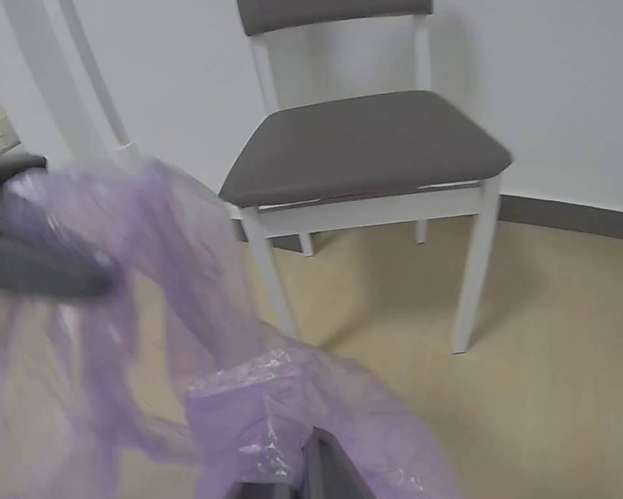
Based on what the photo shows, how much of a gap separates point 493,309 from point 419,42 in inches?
23.75

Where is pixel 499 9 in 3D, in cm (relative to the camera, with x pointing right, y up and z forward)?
(43.8, 55.2, 61.2)

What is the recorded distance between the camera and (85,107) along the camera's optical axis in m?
1.00

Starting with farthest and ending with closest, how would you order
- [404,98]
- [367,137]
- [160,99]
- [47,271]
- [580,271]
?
[160,99] → [580,271] → [404,98] → [367,137] → [47,271]

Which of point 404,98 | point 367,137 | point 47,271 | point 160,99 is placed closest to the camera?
point 47,271

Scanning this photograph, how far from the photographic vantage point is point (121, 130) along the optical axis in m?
1.01

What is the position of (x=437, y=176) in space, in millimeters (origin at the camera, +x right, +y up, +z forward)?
(151, 87, 381)

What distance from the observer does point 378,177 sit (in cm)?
38.8

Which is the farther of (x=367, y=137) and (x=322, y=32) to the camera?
(x=322, y=32)

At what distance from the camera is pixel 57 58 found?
33.95 inches

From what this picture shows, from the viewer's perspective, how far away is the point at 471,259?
503 millimetres

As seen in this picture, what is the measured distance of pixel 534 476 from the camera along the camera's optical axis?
425 millimetres

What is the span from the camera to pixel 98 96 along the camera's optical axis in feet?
3.04

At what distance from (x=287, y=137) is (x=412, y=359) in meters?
0.50

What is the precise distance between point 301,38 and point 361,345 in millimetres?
800

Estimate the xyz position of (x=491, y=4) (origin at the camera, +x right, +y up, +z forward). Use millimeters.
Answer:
(421, 565, 613)

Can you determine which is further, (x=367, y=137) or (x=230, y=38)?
(x=230, y=38)

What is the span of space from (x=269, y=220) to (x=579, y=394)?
2.172 ft

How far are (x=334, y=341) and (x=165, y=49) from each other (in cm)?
84.9

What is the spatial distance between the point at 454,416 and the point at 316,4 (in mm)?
818

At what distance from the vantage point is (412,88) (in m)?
0.82

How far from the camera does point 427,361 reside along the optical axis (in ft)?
2.12

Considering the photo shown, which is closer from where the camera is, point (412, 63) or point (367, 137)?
point (367, 137)
